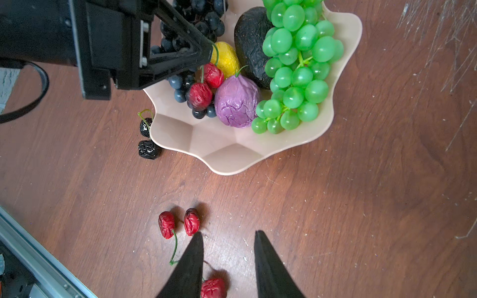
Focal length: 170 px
**Question:** How much do the fingers need to go left or right to get in line with the avocado seen at (254, 25) in m? Format: JSON Positive means left.
**Answer:** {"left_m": -0.031}

**Question:** Which one is less far from the gripper tips: the lemon seen at (227, 64) or the fruit bowl seen at (229, 148)? Format: JSON
**Answer:** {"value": "fruit bowl"}

**Question:** What's the approach distance from the fingertips to the avocado seen at (254, 25) in m? Format: JSON
**Answer:** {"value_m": 0.164}

**Question:** In its own camera frame, must the tool tip rise or drop to point straight at the avocado seen at (254, 25)? Format: JSON
**Answer:** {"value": "up"}

